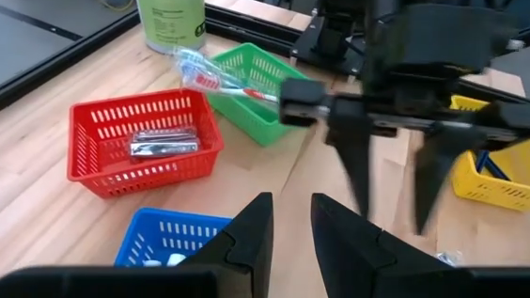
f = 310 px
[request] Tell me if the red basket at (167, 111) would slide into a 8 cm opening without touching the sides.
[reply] No
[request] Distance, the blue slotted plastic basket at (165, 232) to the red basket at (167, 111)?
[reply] 17.1 cm
